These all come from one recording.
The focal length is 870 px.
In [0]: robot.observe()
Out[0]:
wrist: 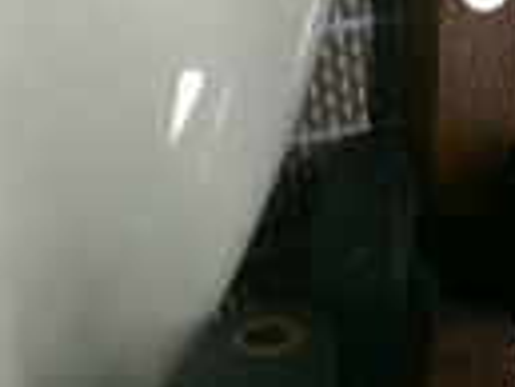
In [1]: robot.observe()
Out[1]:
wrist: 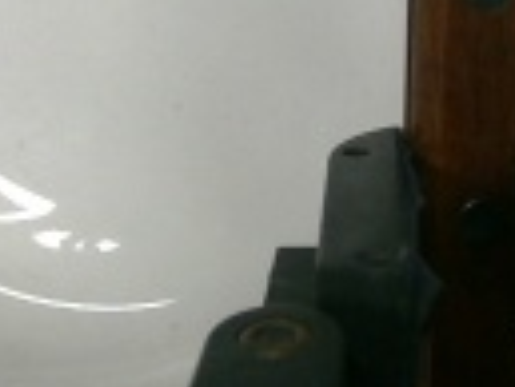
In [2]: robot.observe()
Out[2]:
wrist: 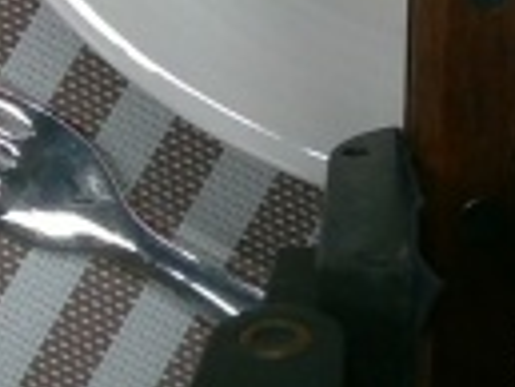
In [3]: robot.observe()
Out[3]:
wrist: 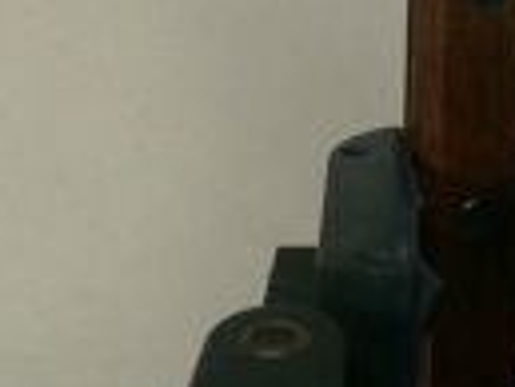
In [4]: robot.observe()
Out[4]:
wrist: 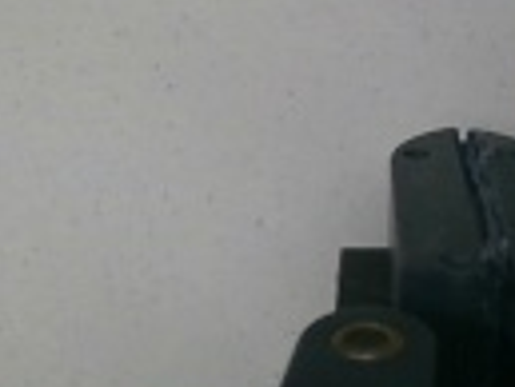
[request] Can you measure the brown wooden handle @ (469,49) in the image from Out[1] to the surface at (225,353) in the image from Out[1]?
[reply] approximately 0.036 meters
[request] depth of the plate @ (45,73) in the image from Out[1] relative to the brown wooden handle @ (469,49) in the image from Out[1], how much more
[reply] approximately 0.098 meters
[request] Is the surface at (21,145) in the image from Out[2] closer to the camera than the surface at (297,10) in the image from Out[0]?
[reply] no
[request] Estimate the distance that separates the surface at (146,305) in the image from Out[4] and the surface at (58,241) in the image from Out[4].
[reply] approximately 0.017 meters
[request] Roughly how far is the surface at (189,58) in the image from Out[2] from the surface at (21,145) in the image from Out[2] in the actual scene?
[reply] approximately 0.051 meters
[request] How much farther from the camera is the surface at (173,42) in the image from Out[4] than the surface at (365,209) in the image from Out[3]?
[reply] 0.052 meters
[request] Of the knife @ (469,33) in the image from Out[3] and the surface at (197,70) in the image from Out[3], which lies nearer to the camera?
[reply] the knife @ (469,33) in the image from Out[3]
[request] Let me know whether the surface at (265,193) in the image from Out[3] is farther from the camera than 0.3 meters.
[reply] no
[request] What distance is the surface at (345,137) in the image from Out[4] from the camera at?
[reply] approximately 0.121 meters
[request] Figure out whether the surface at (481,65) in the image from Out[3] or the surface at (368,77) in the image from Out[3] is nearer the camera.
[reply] the surface at (481,65) in the image from Out[3]
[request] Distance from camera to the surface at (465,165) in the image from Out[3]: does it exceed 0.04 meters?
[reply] yes
